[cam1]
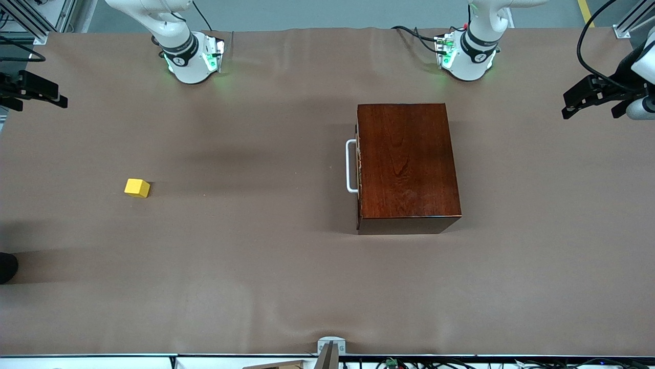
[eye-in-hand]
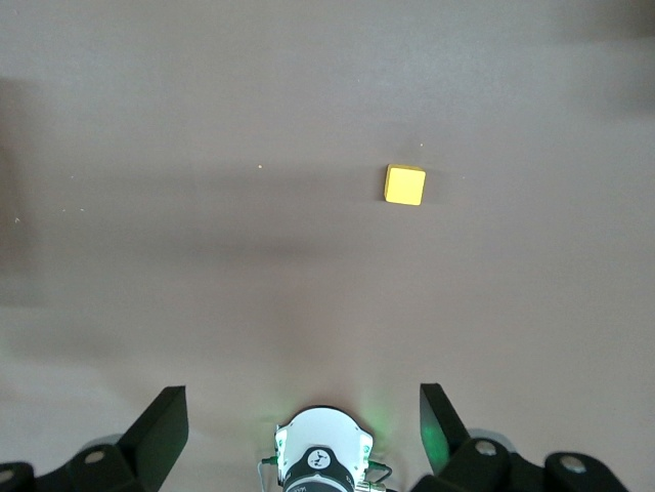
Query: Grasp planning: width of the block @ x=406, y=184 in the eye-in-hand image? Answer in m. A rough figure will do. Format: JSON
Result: {"estimate_m": 0.06}
